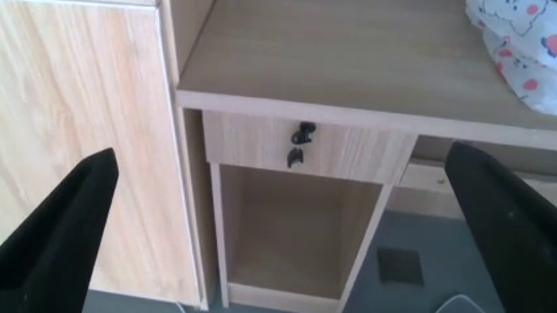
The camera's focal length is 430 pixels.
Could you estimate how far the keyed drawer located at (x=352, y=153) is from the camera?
Somewhere near 60 centimeters.
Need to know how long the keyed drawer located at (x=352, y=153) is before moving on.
It's about 28 centimeters long.
